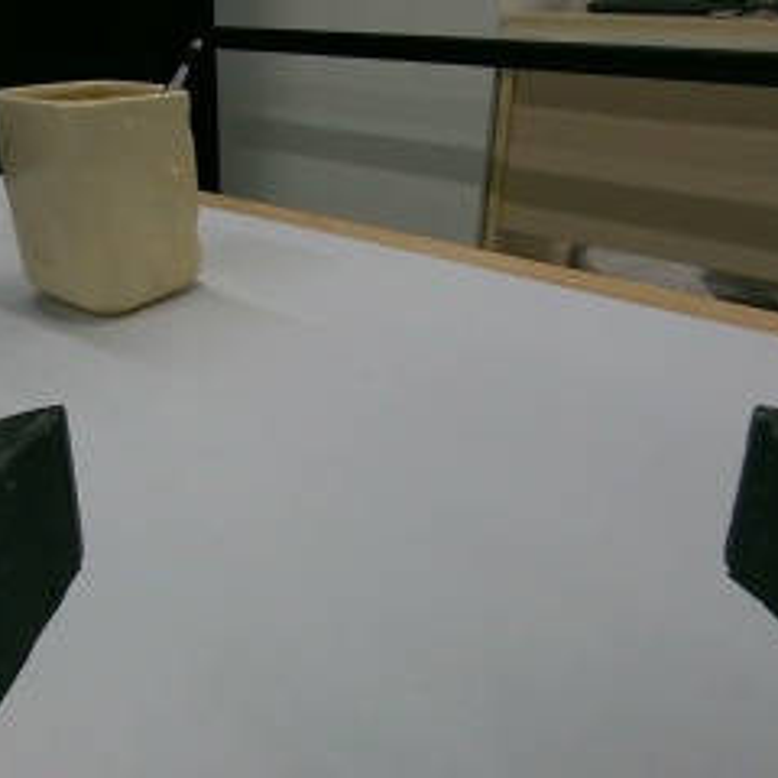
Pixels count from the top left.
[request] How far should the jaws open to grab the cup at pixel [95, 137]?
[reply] 9.7 centimeters.
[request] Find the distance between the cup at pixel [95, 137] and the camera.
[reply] 33.1 centimeters.
